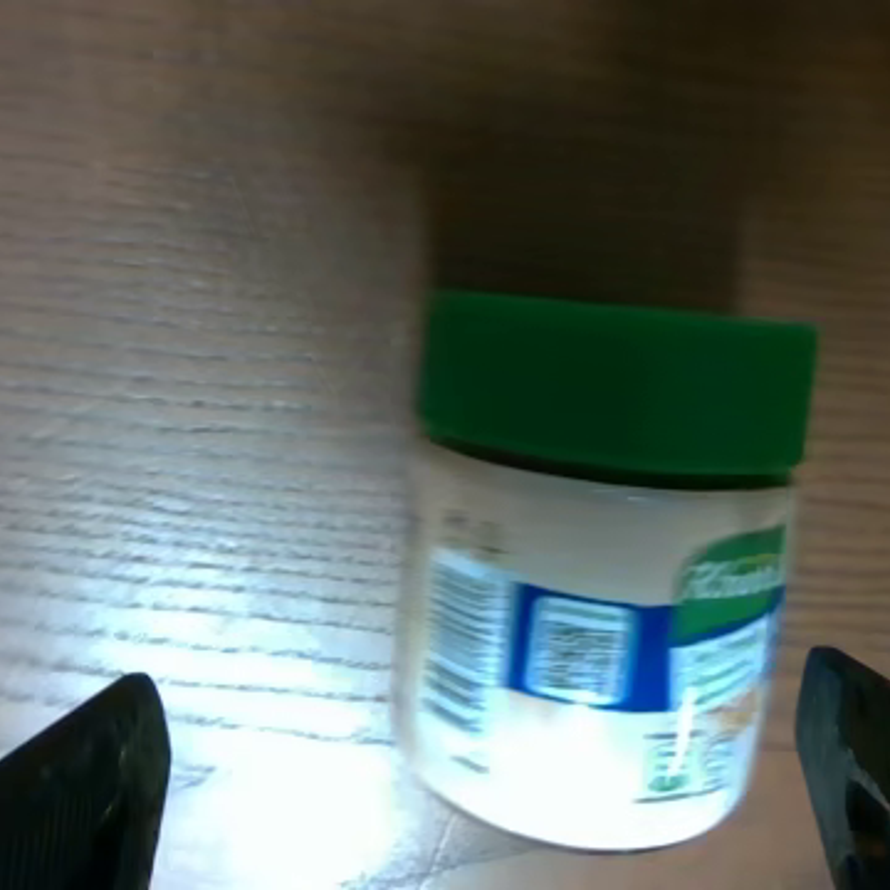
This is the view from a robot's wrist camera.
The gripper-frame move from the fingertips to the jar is two centimetres to the right, two centimetres up and four centimetres forward.
